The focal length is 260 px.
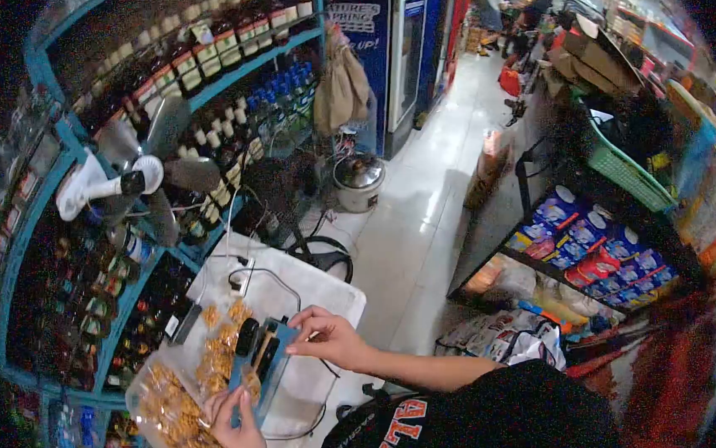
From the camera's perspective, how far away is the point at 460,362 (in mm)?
277

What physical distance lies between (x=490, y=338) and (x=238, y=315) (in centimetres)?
76.1

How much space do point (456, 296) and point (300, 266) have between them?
0.897 meters

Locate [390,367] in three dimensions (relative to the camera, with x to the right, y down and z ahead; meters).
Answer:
(0.038, 0.168, 0.268)

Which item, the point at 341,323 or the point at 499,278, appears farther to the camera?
the point at 499,278

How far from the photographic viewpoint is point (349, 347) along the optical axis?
0.909 ft

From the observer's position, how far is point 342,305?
0.578 metres

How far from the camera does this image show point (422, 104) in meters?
1.810

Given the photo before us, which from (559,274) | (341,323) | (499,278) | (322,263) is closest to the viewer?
(341,323)

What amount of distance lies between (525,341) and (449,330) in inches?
22.00

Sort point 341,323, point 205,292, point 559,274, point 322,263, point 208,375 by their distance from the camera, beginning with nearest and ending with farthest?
point 341,323, point 208,375, point 205,292, point 559,274, point 322,263

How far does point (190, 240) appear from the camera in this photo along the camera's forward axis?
791 mm

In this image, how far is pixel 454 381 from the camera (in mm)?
269

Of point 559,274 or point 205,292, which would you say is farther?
point 559,274

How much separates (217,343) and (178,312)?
0.326m

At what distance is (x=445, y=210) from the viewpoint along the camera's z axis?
1623mm

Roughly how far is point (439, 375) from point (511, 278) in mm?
876

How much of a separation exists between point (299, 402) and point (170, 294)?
0.583m

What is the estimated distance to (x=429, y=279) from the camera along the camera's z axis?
139.4 centimetres

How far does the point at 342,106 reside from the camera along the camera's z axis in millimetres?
1212

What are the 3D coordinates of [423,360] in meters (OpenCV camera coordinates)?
(0.080, 0.167, 0.277)

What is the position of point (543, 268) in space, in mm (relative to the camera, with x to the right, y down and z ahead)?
(707, 160, 781)
